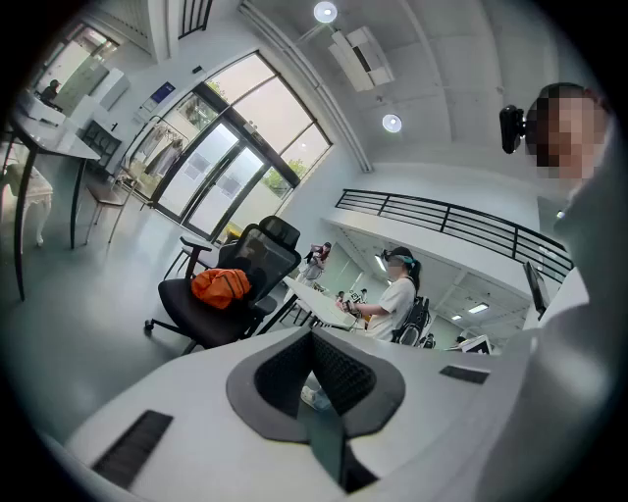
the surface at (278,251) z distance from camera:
1106 millimetres
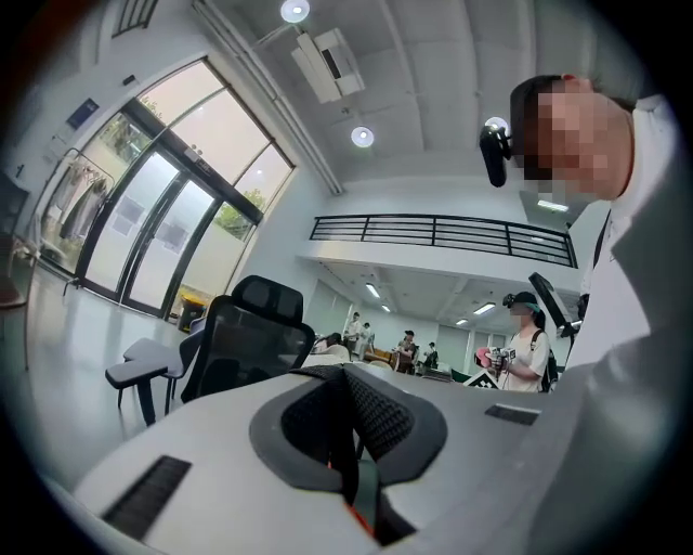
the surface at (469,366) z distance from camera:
5143 millimetres
